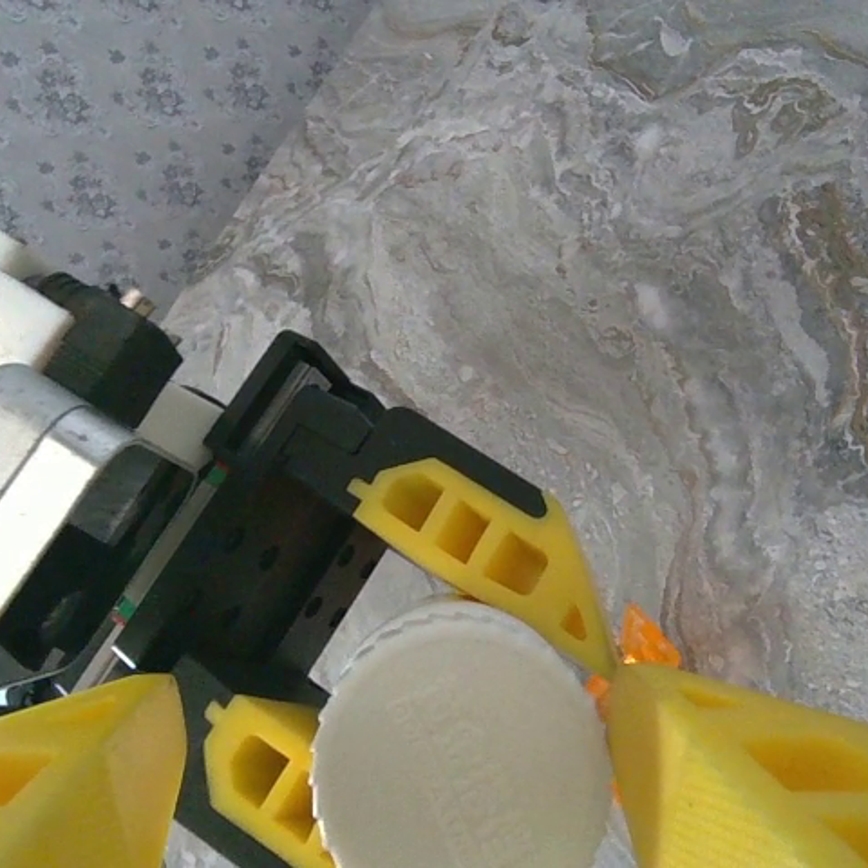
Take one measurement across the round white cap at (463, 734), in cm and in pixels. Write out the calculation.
True span: about 3.8 cm
Edge pixels: (317, 734), (603, 734)
Apparent span = 603 - 317 = 286 px
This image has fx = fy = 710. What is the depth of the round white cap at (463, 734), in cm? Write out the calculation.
Depth = focal length * true span / apparent span = 710 * 3.8 / 286 = 9.4 cm
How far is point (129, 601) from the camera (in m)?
0.150
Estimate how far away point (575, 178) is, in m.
0.435
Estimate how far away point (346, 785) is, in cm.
9.4
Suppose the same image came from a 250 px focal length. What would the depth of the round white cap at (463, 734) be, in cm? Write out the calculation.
Depth = focal length * true span / apparent span = 250 * 3.8 / 286 = 3.3 cm
